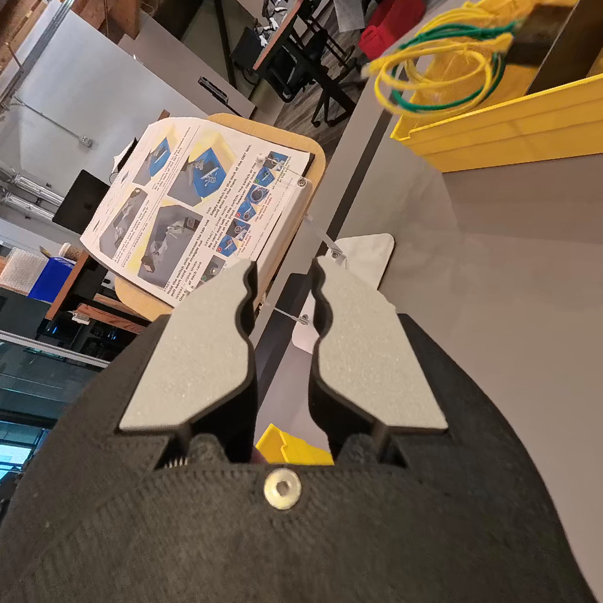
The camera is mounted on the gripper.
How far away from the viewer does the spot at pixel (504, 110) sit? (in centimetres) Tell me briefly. The spot at pixel (504, 110) sits about 28.0cm away.
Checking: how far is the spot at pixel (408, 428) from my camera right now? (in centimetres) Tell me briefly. That's 6.5cm.
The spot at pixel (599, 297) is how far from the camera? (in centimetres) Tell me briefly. It's 25.7cm away.
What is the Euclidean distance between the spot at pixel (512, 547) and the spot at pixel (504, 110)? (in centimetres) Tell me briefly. About 35.6cm apart.
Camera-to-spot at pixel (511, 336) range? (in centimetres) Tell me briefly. It's 29.5cm away.
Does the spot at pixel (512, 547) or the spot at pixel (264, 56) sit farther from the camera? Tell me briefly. The farther one is the spot at pixel (264, 56).
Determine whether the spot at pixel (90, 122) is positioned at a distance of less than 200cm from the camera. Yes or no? No
